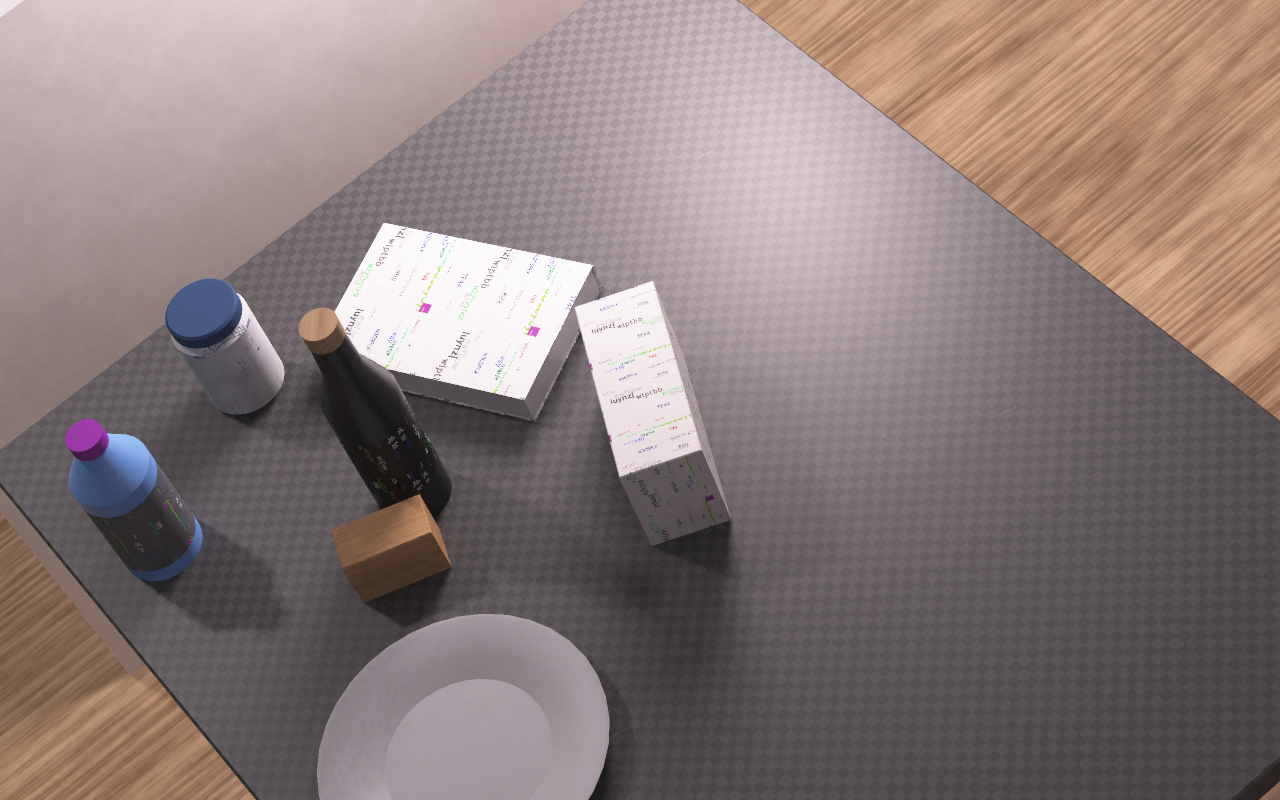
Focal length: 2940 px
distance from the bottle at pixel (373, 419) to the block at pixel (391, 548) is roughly 0.1 metres
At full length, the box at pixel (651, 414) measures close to 0.2 metres.
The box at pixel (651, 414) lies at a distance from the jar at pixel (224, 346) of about 0.4 metres.
